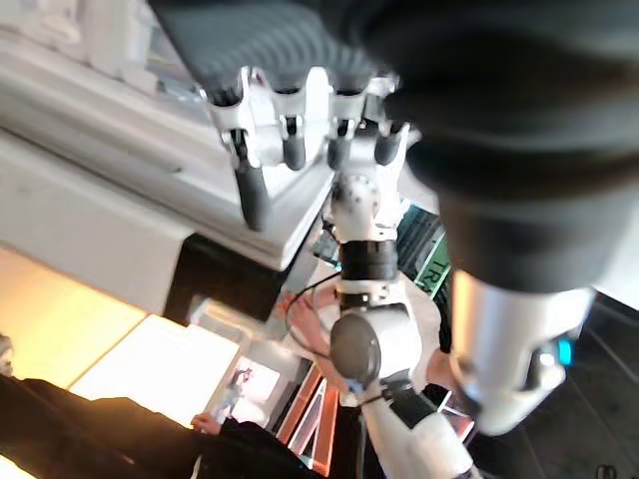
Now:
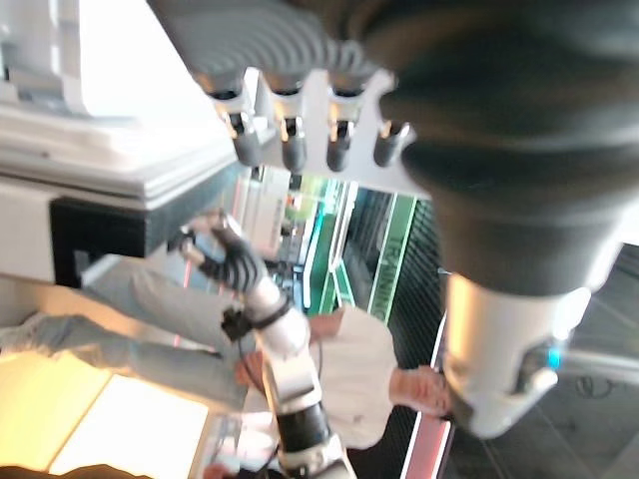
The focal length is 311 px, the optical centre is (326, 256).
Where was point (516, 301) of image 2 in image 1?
on the gripper
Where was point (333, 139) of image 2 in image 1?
on the gripper
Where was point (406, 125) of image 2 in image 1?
on the gripper
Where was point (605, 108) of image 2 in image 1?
on the gripper
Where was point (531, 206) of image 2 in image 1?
on the gripper
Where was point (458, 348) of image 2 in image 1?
on the gripper
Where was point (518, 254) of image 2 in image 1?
on the gripper
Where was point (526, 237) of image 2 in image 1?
on the gripper
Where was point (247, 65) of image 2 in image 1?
on the gripper
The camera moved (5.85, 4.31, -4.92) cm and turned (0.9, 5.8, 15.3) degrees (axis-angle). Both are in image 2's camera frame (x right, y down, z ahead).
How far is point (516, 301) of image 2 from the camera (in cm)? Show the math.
Same point in image 1: it moves with the camera, so can't triangulate
Estimated depth ≈ 8.7 cm
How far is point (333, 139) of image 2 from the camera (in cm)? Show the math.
Same point in image 1: it moves with the camera, so can't triangulate
Estimated depth ≈ 17.5 cm
